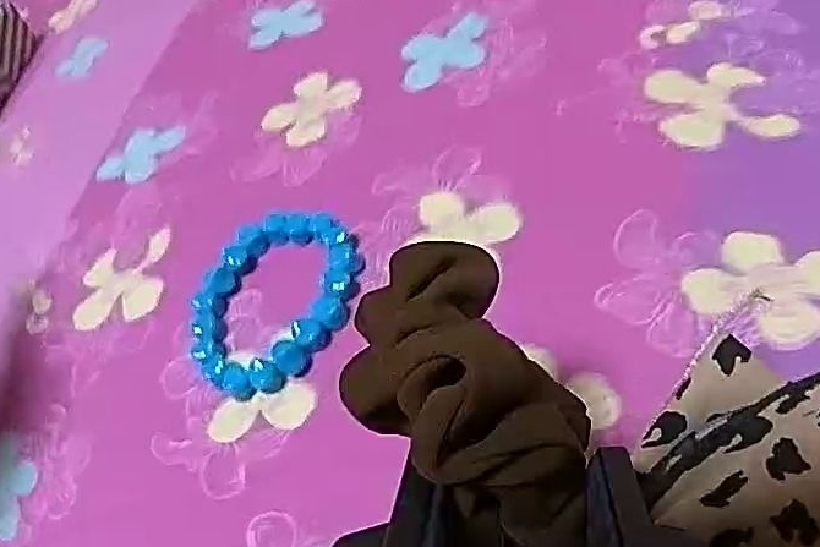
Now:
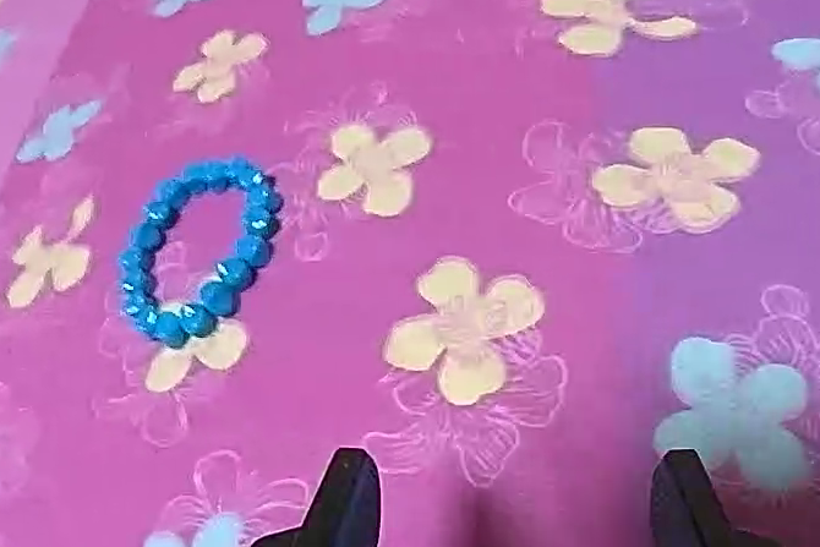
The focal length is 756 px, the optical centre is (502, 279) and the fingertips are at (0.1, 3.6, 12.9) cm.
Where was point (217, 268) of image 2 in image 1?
[291, 326]
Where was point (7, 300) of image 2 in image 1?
[73, 321]
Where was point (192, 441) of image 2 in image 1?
[249, 497]
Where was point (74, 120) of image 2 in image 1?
[157, 144]
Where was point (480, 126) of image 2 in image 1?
[573, 211]
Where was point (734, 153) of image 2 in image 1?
out of view
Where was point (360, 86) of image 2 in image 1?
[454, 151]
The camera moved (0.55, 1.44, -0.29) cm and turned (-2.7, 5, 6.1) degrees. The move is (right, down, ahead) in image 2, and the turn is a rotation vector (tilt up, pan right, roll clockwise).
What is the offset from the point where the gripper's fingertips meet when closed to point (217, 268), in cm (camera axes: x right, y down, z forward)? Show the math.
In image 1: (291, 326)
Lens distortion: small
Corrected for the turn = (291, 326) rotated by (2.7, -5, -6.1) degrees = (223, 317)
Disparity in y = 317 - 268 = 49 px
Pixels from centre = 317 - 279 = 38 px
Depth = (focal length * move down - pixels from centre * move ahead) / disparity = (756 * 1.44 - 38 * (-0.29)) / 49 = (1088.64 - (-11.02)) / 49 = 1099.66 / 49 = 22.4 cm
Right of the camera: about -8.9 cm
Down from the camera: about -0.3 cm
Offset = (right, down, depth) - fingertips = (-8.9, -0.3, 22.4) - (0.1, 3.6, 12.9) = (-9.0, -3.9, 9.5) cm
Would the fingertips close on that exact spot? no
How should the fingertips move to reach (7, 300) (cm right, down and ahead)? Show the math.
In image 1: (73, 321)
Lens distortion: too large to triangulate
Depth: about 24.2 cm
Right of the camera: about -18.8 cm
Down from the camera: about 0.8 cm
Offset = (right, down, depth) - fingertips = (-18.8, 0.8, 24.2) - (0.1, 3.6, 12.9) = (-18.9, -2.8, 11.3) cm
Would the fingertips close on that exact spot? no
